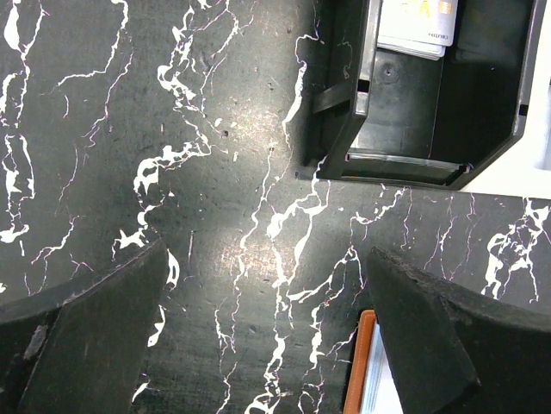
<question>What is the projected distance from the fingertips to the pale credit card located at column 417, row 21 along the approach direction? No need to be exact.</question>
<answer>~20 centimetres</answer>
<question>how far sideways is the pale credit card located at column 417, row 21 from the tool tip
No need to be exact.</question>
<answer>11 centimetres to the right</answer>
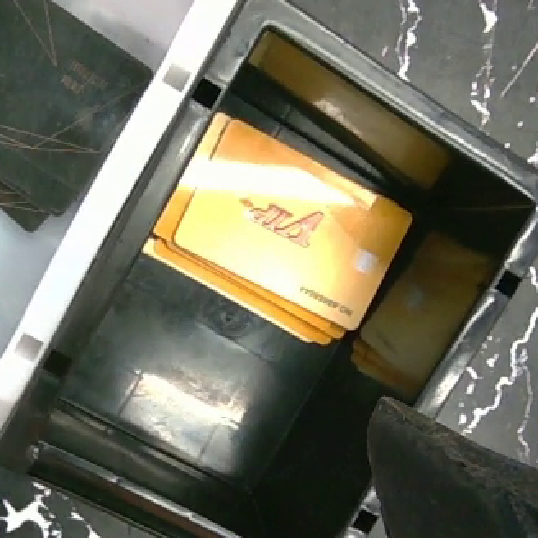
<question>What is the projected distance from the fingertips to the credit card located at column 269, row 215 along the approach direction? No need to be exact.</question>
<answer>~12 centimetres</answer>
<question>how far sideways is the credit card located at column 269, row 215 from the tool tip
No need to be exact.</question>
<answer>4 centimetres to the right</answer>
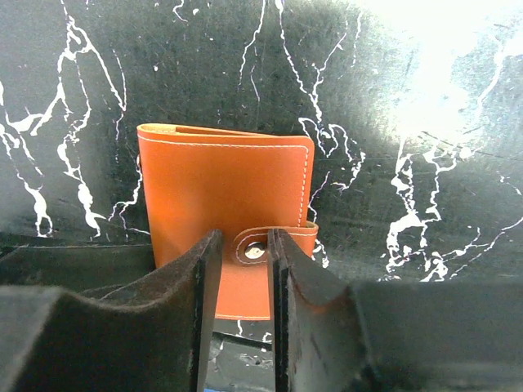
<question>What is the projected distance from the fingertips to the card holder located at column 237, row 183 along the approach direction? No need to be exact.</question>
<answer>~1 centimetre</answer>
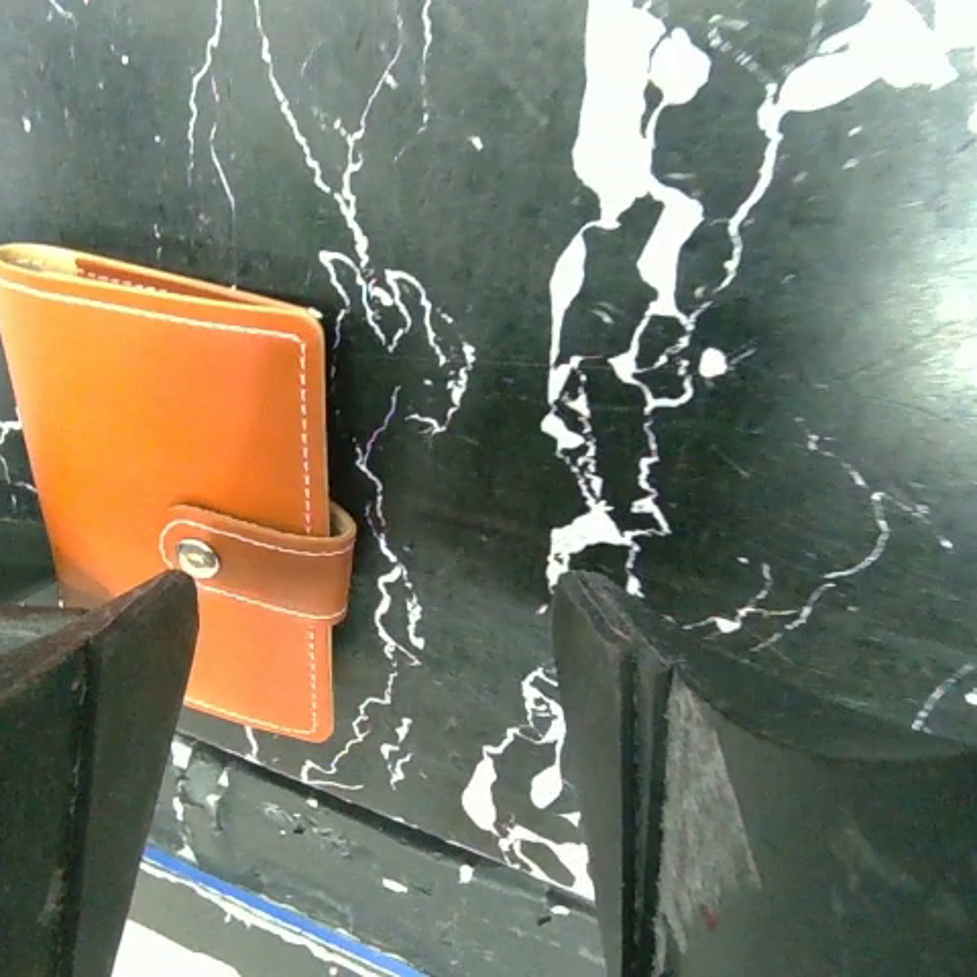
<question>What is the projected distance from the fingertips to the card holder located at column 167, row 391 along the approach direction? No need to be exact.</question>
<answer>~3 centimetres</answer>
